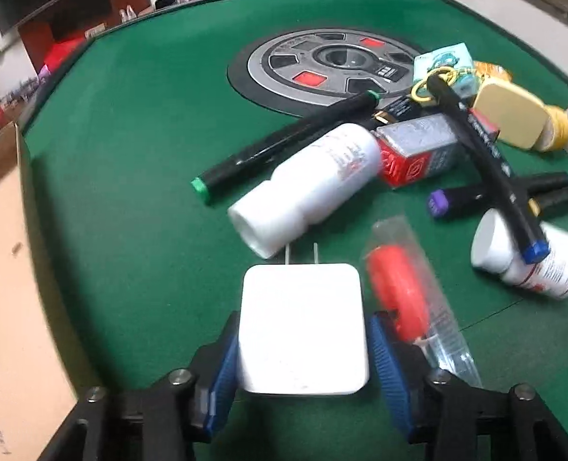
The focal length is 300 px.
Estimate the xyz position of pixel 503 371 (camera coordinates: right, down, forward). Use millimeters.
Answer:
(106, 69, 105)

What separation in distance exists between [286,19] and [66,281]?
0.42 m

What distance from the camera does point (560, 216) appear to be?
0.15m

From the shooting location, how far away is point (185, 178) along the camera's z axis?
0.19 meters

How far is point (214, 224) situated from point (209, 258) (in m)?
0.02

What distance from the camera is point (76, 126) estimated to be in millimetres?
252

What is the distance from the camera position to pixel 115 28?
0.47m

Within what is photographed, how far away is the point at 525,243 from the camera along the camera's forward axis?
101 millimetres

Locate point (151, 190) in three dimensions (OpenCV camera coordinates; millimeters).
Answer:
(-89, -27, 185)

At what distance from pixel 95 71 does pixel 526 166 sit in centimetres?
54.3

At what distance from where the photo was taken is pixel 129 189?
0.19 m

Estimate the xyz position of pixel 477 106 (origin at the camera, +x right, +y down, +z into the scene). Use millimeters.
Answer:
(142, -96, 176)

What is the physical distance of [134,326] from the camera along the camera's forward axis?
13.5 cm

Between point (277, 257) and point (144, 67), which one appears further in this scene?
point (144, 67)

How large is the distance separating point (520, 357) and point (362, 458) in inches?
3.72

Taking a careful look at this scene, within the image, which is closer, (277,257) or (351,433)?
(351,433)

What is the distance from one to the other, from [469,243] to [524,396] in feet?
0.35

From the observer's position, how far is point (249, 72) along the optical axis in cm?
26.1

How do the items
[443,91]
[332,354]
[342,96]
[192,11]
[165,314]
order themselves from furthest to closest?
[192,11] > [342,96] > [443,91] > [165,314] > [332,354]

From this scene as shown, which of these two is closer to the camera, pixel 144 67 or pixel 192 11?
pixel 144 67

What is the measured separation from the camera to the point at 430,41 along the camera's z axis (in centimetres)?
31.1

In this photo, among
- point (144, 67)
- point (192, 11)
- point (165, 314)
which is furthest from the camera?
point (192, 11)

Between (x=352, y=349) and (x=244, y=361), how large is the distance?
0.128 ft
